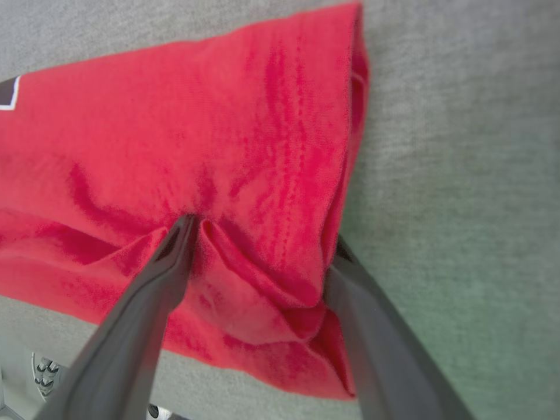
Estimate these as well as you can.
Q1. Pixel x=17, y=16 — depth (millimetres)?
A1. Around 133 mm.

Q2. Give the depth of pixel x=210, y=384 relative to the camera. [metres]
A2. Close to 0.121 m.

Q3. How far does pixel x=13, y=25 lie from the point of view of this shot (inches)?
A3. Roughly 5.4 in.

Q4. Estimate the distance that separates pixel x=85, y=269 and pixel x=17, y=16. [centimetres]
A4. I'd say 14.4 cm.

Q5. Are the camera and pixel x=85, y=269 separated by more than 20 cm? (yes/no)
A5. no

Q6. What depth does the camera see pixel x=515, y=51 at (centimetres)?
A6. Its depth is about 6.5 cm.

